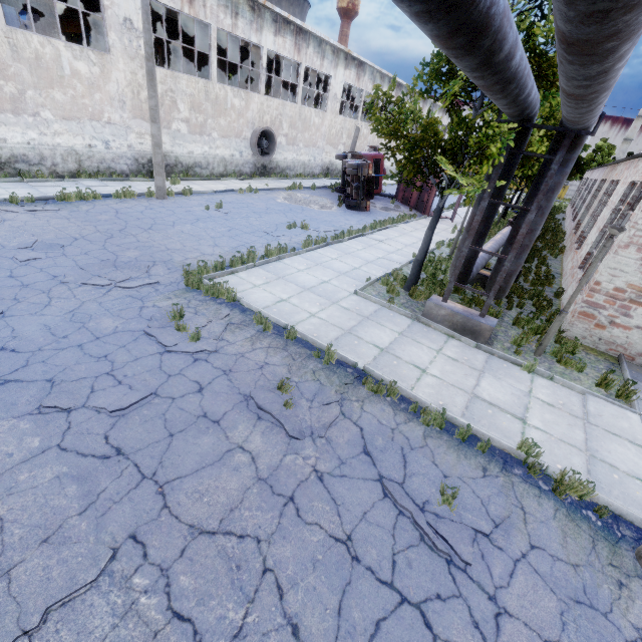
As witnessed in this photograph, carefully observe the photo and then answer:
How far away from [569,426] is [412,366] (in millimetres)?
3046

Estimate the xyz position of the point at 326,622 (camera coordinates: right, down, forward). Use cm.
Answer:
(5, 291, 310)

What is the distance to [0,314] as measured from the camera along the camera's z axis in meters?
6.12

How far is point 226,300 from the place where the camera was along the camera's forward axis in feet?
26.2

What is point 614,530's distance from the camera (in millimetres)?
4434

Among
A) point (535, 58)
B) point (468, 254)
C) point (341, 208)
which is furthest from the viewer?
point (341, 208)

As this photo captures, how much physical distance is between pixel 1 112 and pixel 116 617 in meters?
18.7

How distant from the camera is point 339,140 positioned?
3166cm

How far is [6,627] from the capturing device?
2.71m

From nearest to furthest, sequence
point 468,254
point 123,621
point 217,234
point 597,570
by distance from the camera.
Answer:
point 123,621
point 597,570
point 468,254
point 217,234

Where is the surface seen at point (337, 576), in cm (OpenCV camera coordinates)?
(18, 274, 344)

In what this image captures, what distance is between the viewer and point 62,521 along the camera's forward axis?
3.46 meters

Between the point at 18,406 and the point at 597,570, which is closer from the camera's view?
the point at 597,570

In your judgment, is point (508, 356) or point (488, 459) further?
point (508, 356)

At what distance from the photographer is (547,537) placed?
4.19 metres

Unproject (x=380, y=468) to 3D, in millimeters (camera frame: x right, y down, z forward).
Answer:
(861, 2135, 4633)

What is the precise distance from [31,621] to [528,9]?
41.0ft

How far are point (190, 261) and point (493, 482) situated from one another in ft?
30.2

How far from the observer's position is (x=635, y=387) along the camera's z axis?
7723 mm

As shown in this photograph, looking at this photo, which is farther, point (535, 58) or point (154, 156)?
point (154, 156)

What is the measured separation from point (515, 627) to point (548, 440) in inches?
130

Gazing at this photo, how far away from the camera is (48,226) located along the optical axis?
10.2 metres

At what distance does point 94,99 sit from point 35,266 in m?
12.2
